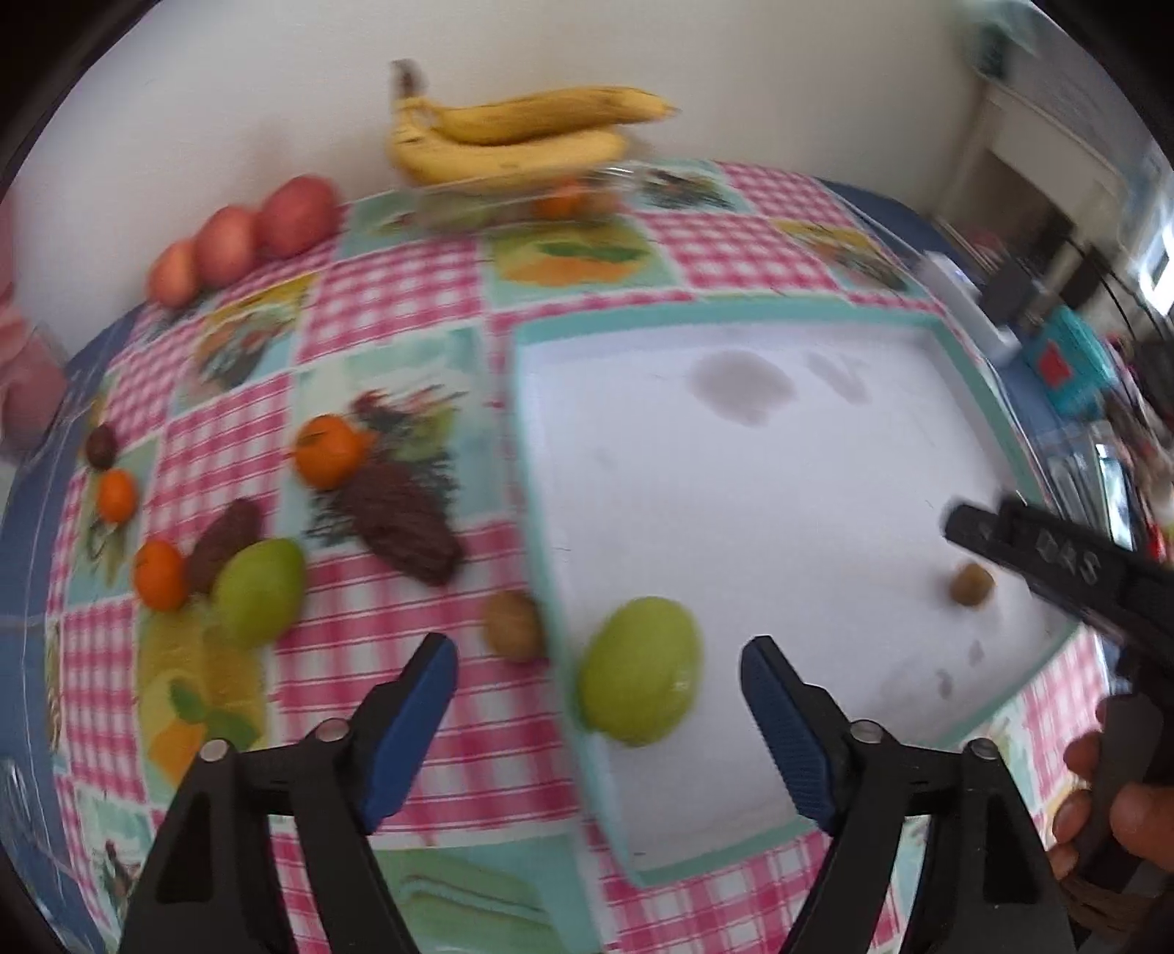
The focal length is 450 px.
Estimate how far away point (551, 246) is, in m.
0.262
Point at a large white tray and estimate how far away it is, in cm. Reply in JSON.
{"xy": [764, 465], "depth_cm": 19.9}
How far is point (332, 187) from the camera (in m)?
0.261
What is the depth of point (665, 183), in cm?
32.5
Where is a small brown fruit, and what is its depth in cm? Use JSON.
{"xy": [511, 621], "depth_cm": 14.8}
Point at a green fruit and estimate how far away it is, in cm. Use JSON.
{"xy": [642, 664], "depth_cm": 13.2}
